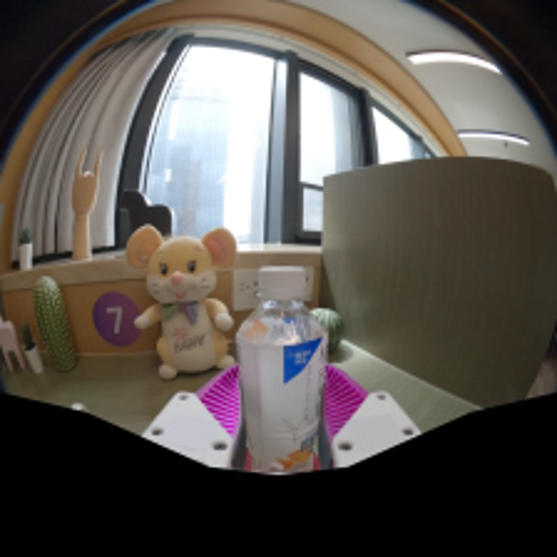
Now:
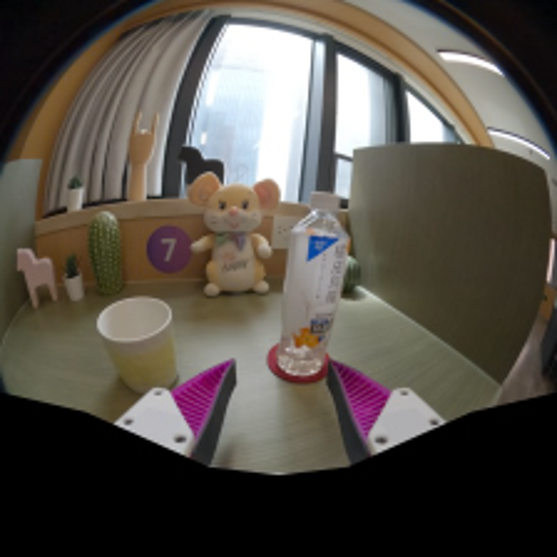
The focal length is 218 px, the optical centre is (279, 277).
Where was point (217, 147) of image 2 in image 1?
[174, 187]
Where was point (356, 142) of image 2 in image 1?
[323, 169]
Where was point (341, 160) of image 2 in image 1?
[308, 189]
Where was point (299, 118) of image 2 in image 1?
[261, 147]
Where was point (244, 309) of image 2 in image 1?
hidden
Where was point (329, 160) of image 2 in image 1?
[295, 191]
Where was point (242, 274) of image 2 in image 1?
[199, 353]
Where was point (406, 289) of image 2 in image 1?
[402, 342]
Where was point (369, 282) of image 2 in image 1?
[355, 334]
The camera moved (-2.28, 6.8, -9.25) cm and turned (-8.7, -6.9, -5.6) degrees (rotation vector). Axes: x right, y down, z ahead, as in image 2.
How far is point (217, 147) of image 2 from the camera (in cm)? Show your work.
Match in image 1: (174, 187)
Lens distortion: too large to triangulate
Estimated depth ≈ 92.5 cm
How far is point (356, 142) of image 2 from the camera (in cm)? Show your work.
Match in image 1: (323, 169)
Lens distortion: too large to triangulate
Estimated depth ≈ 113.7 cm
